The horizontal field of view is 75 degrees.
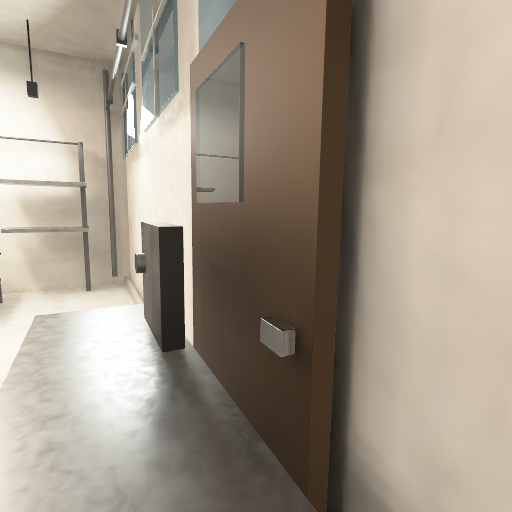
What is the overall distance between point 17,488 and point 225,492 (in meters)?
0.465

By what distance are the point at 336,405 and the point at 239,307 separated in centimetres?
51.6

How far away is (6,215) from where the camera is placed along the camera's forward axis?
5631 mm

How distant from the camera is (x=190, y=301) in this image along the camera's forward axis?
8.751 ft

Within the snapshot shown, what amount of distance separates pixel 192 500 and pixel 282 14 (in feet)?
4.202

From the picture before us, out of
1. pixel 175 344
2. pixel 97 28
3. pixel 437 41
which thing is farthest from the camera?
pixel 97 28

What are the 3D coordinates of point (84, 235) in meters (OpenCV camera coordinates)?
(-3.023, -0.361, 5.859)

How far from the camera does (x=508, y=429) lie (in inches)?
25.04

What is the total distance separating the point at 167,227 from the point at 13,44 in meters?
6.315

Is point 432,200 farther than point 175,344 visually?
No

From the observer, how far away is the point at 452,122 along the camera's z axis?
703 millimetres

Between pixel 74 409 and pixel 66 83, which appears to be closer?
pixel 74 409

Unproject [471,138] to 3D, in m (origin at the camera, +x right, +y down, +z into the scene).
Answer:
(0.434, -0.237, 0.670)

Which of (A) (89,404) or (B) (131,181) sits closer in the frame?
(A) (89,404)

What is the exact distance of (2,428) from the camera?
0.942m

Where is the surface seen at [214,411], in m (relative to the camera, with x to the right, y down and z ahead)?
(-0.129, 0.484, 1.035)

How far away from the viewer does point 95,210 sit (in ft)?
20.421

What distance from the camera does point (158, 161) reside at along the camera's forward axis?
354.7 centimetres

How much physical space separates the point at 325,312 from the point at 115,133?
646.0cm

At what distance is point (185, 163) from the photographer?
2594 millimetres

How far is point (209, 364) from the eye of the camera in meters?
1.774

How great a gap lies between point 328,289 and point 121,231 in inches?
246.28

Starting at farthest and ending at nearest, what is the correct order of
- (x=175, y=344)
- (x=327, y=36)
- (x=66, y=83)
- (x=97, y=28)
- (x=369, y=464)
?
(x=66, y=83)
(x=97, y=28)
(x=175, y=344)
(x=369, y=464)
(x=327, y=36)
